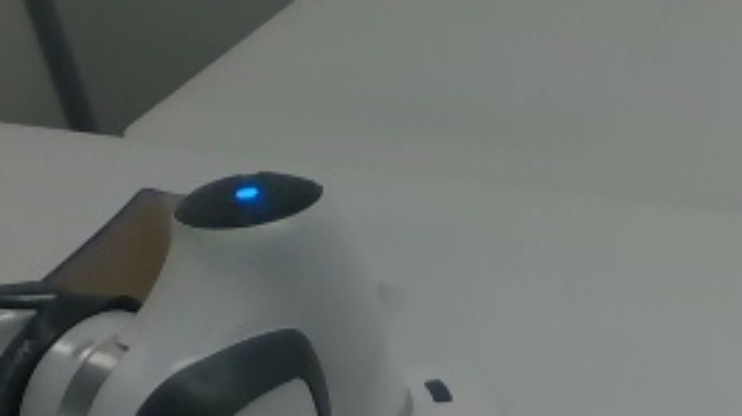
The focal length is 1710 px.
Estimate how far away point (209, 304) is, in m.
0.758
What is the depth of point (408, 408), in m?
0.860
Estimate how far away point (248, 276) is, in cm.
76.6
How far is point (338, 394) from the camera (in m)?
0.814
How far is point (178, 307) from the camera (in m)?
0.757
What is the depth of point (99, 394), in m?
0.744
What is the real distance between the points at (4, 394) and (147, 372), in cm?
8.4
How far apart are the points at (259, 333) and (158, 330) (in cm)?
4.5
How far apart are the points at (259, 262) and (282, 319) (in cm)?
2.9
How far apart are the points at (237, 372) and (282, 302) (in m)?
0.043
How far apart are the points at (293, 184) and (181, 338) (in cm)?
9.5
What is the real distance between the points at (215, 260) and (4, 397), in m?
0.118
